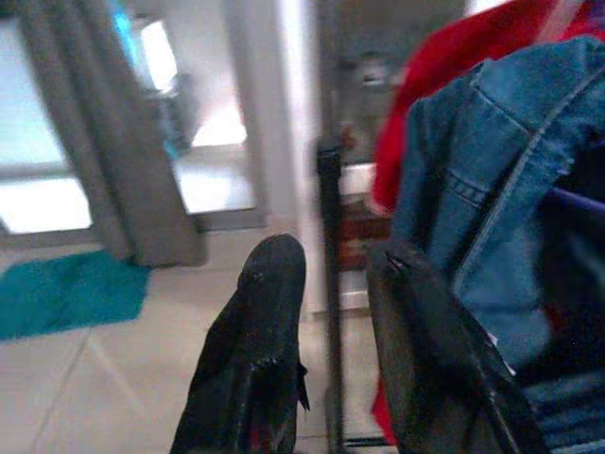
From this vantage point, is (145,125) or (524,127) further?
(145,125)

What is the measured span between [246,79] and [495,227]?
2.968ft

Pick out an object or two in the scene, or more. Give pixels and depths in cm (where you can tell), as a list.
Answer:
- teal mat [66,294]
- grey curtain [105,142]: 91.9 cm

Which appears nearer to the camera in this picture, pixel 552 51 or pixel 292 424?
pixel 292 424

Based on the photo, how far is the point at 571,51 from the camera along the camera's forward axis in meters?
0.204

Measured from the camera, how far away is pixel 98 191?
0.985m

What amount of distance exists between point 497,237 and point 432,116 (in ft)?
0.318

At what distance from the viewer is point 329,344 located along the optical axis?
48.4cm

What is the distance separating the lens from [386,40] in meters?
0.790

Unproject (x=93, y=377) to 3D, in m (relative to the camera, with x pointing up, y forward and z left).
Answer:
(-0.376, 0.950, 0.536)

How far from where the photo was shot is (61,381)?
0.947m

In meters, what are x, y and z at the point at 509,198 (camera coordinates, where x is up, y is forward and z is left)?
(0.017, 0.230, -0.120)

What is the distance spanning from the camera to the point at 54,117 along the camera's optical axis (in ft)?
2.890

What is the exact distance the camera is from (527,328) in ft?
0.895

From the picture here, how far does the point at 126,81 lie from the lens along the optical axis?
85.1 centimetres

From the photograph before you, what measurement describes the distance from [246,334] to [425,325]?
0.031 m

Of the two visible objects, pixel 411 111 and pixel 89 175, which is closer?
pixel 411 111

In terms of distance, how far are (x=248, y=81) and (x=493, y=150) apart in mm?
891
